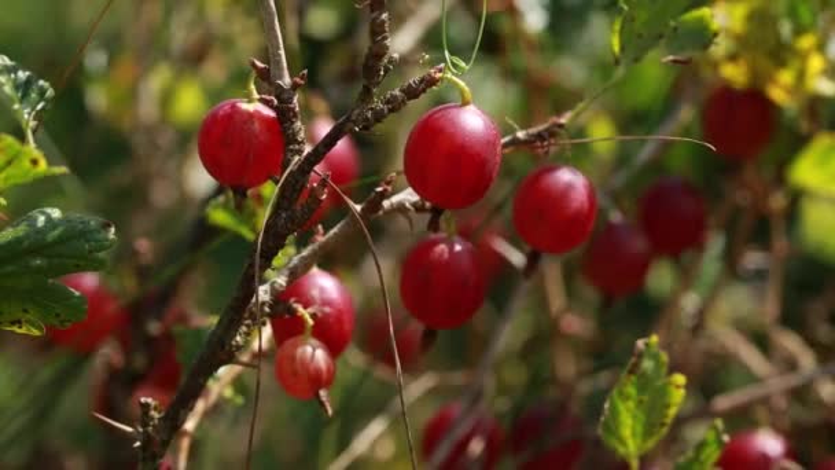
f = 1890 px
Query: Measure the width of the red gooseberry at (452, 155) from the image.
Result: 1.6 centimeters
